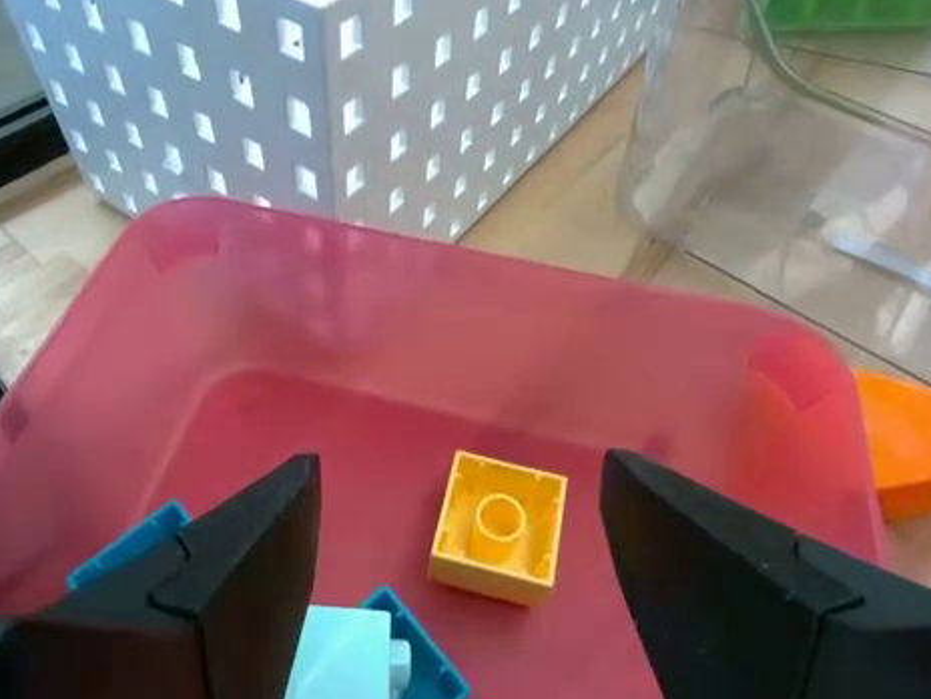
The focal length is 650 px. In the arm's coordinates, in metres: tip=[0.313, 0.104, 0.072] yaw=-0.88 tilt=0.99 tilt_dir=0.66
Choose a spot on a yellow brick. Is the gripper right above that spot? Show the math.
Yellow brick: at (500, 527)
Spot straight below the gripper: (431, 620)
Error right in the image ≈ 0.018 m
Error up in the image ≈ 0.020 m
Image right, in the arm's axes = (cos(yaw), sin(yaw)) = (cos(-0.88), sin(-0.88)) = (0.637, -0.771)
Image up, in the arm's axes = (-sin(yaw), cos(yaw)) = (0.771, 0.637)
Move = error right × image right + error up × image up = 0.018 × (0.637, -0.771) + 0.020 × (0.771, 0.637) = (0.027, -0.001) m
New position = tip + move = (0.313, 0.104) + (0.027, -0.001) = (0.340, 0.103) m
Distance to move = √(0.027² + (-0.001)²) = 0.027 m
Lined up (within 0.02 m)? 0.027 ≥ 0.02, so no
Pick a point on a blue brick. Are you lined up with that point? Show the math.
Blue brick: at (360, 639)
Spot straight below the gripper: (431, 620)
Error right in the image ≈ -0.018 m
Error up in the image ≈ -0.019 m
Image right, in the arm's axes = (cos(yaw), sin(yaw)) = (cos(-0.88), sin(-0.88)) = (0.637, -0.771)
Image up, in the arm's axes = (-sin(yaw), cos(yaw)) = (0.771, 0.637)
Move = error right × image right + error up × image up = -0.018 × (0.637, -0.771) + (-0.019) × (0.771, 0.637) = (-0.026, 0.002) m
New position = tip + move = (0.313, 0.104) + (-0.026, 0.002) = (0.287, 0.106) m
Distance to move = √((-0.026)² + 0.002²) = 0.026 m
Lined up (within 0.02 m)? 0.026 ≥ 0.02, so no
